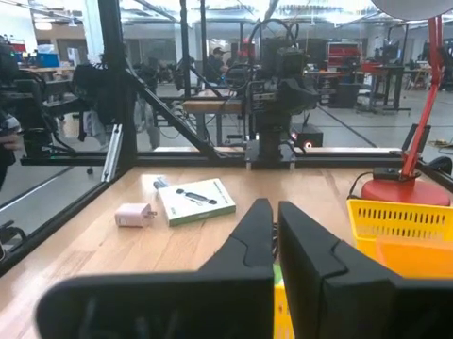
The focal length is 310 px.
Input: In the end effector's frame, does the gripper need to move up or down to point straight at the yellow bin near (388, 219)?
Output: down
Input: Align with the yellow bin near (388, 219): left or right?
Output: right
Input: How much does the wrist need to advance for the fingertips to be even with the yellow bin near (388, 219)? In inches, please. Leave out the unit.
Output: 11.6
